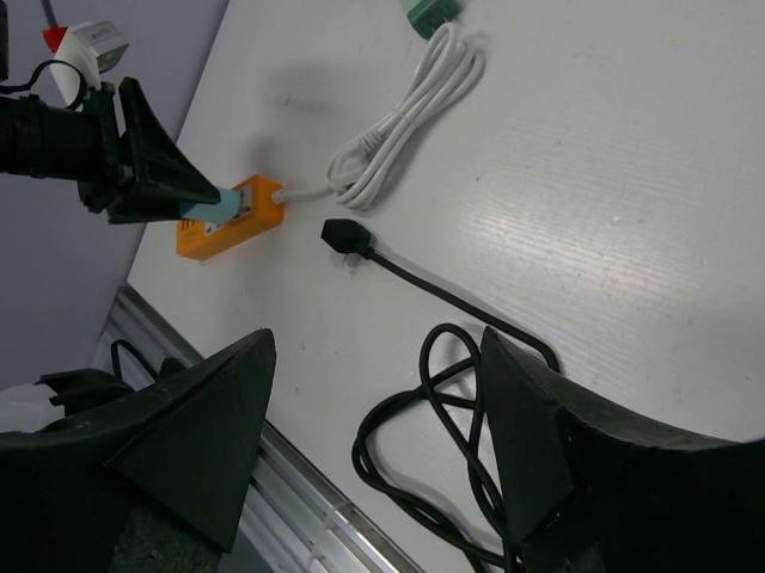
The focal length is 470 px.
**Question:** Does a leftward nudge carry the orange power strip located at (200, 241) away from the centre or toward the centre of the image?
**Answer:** Away from the centre.

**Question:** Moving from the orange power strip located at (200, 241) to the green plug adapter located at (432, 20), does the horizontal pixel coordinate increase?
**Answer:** Yes.

